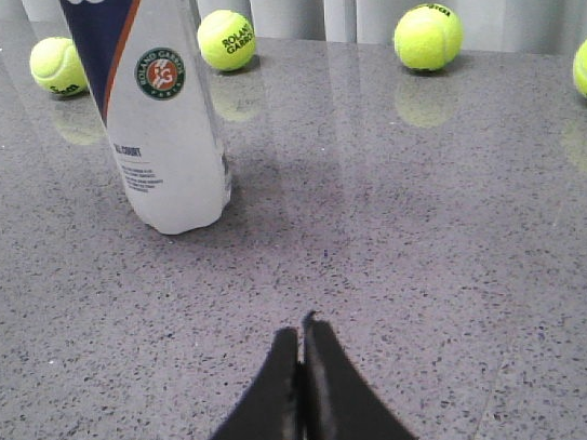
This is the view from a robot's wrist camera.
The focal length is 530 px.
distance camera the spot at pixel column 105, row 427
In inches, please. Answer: That's 10.0 inches.
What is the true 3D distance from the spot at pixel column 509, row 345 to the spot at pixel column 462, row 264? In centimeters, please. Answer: I'd say 6.3 centimeters.
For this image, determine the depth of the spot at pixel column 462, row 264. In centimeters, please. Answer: The spot at pixel column 462, row 264 sits about 31.7 centimeters away.
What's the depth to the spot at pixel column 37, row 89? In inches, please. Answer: Looks like 25.7 inches.
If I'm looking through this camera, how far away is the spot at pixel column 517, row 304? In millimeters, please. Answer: Looks like 287 millimeters.
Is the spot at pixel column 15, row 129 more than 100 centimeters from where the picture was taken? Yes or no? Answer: No
